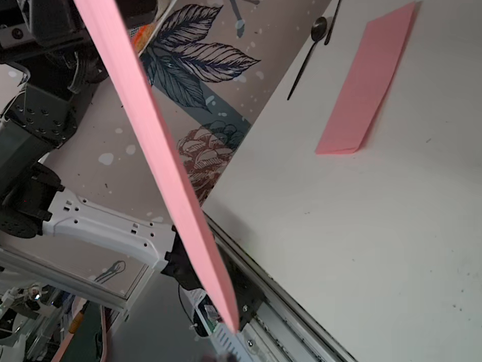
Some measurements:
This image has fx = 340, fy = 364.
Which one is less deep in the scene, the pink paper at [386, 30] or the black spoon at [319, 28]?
pink paper
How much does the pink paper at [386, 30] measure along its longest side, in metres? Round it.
0.31
